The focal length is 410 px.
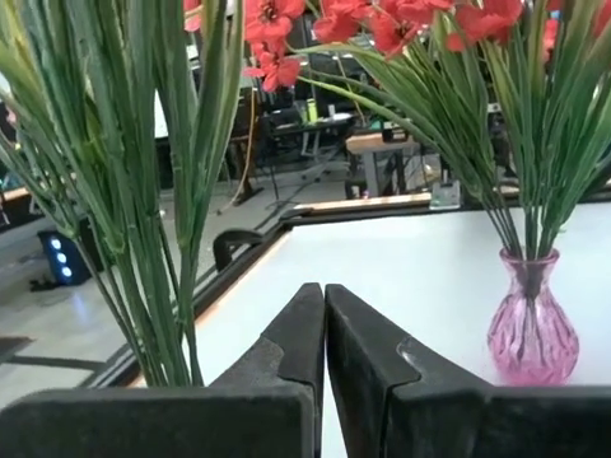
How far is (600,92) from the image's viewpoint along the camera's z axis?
25.4cm

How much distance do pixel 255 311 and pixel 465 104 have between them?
36.4cm

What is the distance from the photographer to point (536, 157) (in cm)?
27.0

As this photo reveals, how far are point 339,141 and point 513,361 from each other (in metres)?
4.76

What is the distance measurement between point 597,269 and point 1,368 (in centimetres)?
271.5

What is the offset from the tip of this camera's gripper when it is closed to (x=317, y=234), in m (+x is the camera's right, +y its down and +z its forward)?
(0.017, -0.009, 0.656)

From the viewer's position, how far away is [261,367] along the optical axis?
0.06m

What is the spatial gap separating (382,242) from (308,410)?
650mm

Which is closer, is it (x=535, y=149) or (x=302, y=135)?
(x=535, y=149)

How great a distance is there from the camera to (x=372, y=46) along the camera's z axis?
25.2cm

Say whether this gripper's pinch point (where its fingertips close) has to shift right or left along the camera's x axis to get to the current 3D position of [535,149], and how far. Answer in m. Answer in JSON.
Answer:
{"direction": "right", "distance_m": 0.140}

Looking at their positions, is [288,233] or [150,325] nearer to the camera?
[150,325]

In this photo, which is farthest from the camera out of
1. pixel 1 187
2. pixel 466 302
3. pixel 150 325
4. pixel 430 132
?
pixel 1 187

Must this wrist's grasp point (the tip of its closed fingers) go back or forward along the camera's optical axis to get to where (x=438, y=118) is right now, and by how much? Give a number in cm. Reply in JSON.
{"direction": "forward", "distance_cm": 16.9}

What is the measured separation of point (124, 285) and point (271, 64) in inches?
6.81

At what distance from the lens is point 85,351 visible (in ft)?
7.21

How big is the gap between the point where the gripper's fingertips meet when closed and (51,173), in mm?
95

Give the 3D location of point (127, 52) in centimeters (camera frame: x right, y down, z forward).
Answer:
(-4.5, -4.4, 10.2)

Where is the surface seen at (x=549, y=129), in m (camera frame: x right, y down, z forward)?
(0.147, -0.060, 0.256)

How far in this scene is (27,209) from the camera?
10.002ft

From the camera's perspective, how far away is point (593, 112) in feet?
0.83

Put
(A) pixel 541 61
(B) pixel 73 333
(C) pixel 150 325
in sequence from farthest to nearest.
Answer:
(B) pixel 73 333 → (A) pixel 541 61 → (C) pixel 150 325

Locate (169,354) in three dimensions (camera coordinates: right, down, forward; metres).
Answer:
(-0.045, 0.041, 0.132)

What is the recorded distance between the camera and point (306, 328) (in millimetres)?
78

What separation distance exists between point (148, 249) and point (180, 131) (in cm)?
3.6

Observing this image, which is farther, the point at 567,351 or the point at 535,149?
the point at 567,351

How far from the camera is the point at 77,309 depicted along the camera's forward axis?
2.74 m
